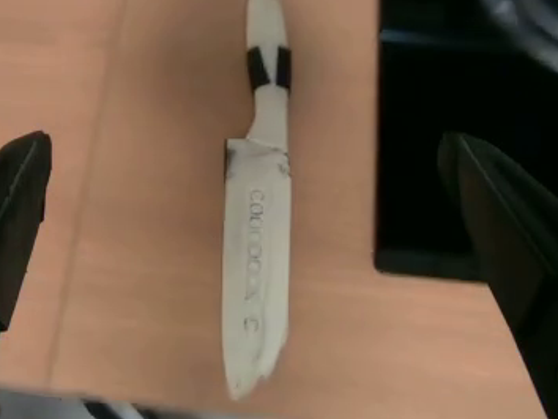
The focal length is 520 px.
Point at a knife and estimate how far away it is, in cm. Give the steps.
Location: (260, 268)
Endpoints: (224, 195), (290, 197)
Size in pixels = √((290 − 224)² + (197 − 195)²) = 66 px
True size ≈ 4.4 cm
Depth = focal length × true size ÷ size in pixels = 520 × 4.4 ÷ 66 = 34.7 cm
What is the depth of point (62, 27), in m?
0.40
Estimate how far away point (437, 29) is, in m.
0.39
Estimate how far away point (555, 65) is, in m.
0.37
